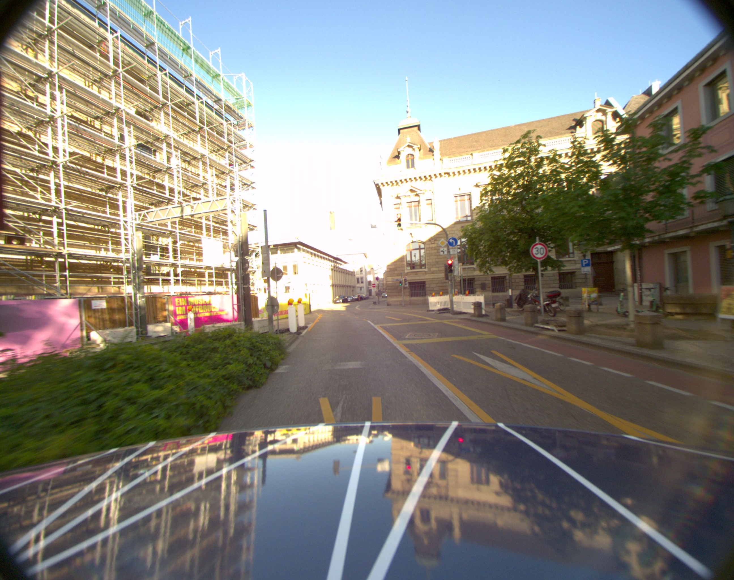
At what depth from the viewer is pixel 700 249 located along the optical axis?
12091 millimetres

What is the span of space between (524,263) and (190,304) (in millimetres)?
17283

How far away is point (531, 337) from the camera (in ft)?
26.6

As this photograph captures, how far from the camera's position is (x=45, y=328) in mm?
8035

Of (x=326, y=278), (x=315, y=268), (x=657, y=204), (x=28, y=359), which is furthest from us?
(x=326, y=278)

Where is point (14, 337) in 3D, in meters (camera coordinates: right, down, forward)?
(-10.16, 1.26, 7.40)

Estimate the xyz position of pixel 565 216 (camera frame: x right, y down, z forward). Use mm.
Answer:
(6548, -2532, 8560)

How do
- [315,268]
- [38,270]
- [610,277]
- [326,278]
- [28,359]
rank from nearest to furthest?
1. [28,359]
2. [38,270]
3. [610,277]
4. [315,268]
5. [326,278]

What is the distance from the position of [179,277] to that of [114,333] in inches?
304

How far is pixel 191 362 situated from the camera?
4.15 meters

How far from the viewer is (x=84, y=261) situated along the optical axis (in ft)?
44.4

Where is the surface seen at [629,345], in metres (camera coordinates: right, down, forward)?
(6.63, 1.32, 6.53)

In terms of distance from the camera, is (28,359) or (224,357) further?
(28,359)

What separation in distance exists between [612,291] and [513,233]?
22.0 metres

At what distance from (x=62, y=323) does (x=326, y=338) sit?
857cm

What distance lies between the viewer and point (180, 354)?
14.0 ft

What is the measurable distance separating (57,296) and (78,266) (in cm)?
304

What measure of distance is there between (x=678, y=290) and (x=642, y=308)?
2154mm

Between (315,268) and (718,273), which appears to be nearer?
(718,273)

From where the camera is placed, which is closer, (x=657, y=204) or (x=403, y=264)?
(x=657, y=204)

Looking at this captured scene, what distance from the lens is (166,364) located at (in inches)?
155

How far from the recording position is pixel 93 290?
14.2m

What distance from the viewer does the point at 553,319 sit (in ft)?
37.8
